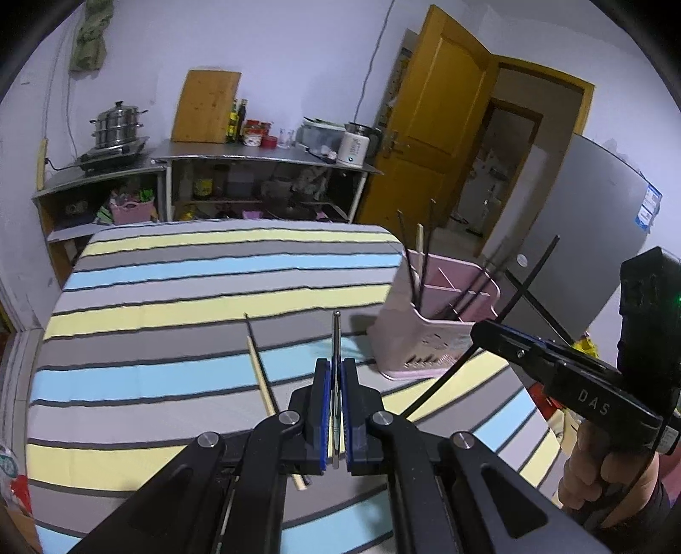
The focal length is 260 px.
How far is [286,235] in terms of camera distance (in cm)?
54.8

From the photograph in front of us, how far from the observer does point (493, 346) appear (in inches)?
5.72

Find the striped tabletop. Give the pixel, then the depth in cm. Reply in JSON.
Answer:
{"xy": [170, 298], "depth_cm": 32.8}

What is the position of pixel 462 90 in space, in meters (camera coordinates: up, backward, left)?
(1.396, -1.197, -0.848)

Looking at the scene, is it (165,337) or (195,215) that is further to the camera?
(195,215)

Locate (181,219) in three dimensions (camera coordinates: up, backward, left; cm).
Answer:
(44.9, -126.7, 89.8)

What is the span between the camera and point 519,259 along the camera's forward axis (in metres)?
0.965

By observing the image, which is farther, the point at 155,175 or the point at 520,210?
the point at 520,210

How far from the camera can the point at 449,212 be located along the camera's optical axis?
3.164 m

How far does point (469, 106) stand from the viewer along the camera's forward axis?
4.301 feet

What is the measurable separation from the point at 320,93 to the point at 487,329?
1.708 meters

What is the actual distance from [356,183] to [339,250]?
1037 mm

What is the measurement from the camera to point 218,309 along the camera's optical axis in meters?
0.343

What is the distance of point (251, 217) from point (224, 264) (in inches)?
42.47

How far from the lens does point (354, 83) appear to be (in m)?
1.279

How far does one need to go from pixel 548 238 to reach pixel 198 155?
1.533 m

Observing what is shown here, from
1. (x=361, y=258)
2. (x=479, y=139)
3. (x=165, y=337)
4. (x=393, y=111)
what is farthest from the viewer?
(x=479, y=139)

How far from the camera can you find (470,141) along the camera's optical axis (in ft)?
5.122
